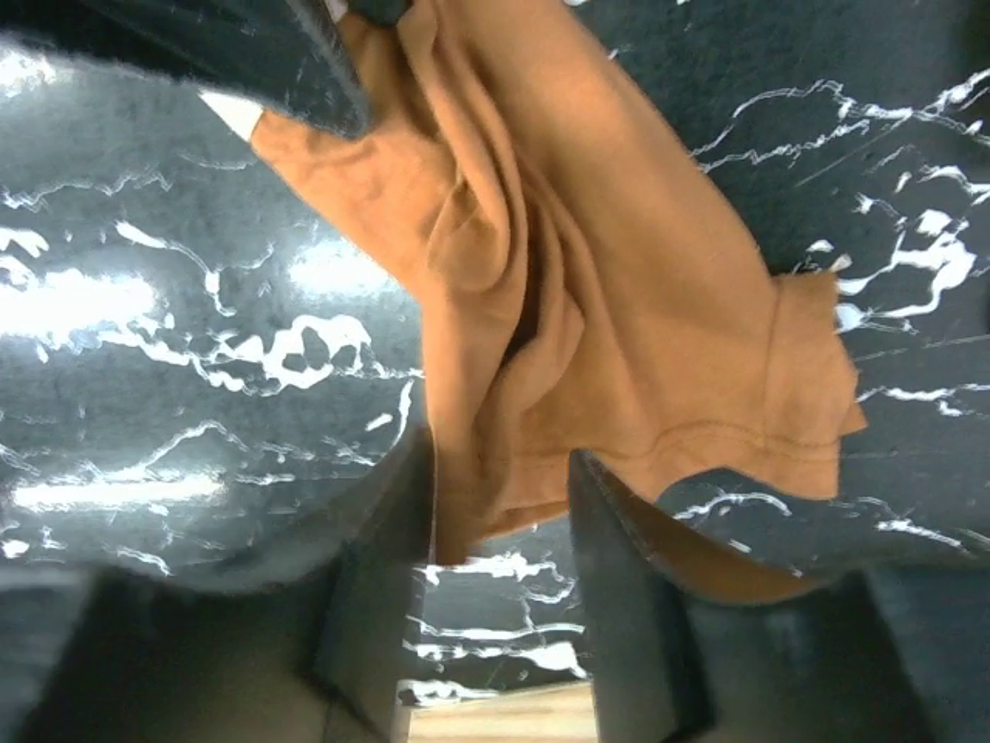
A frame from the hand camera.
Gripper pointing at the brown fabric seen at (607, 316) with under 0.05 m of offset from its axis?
yes
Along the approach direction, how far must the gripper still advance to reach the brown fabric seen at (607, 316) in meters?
Estimated 0.047 m.
